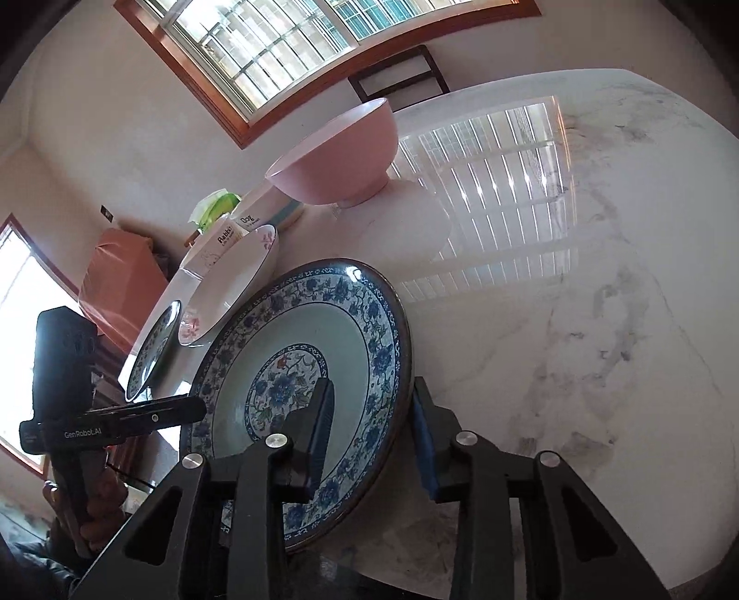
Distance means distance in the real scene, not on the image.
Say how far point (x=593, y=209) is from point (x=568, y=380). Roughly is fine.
distance from point (x=593, y=209) to point (x=568, y=380) is roughly 108 mm

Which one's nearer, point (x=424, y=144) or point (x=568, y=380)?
Of point (x=424, y=144) and point (x=568, y=380), the one in front from the camera's view is point (x=568, y=380).

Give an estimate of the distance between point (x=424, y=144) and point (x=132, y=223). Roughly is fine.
The segment joining point (x=424, y=144) and point (x=132, y=223) has a length of 2691 mm.

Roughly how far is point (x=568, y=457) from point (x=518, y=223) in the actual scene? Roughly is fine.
In the real scene, point (x=568, y=457) and point (x=518, y=223) are separated by 130 mm, point to point.

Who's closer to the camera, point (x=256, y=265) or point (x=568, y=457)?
Checking point (x=256, y=265) against point (x=568, y=457), the one with less depth is point (x=568, y=457).

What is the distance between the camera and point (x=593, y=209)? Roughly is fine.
Point (x=593, y=209) has a depth from the camera of 120 mm.

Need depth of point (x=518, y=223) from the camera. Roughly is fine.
From the lens, point (x=518, y=223) is about 147 mm away.

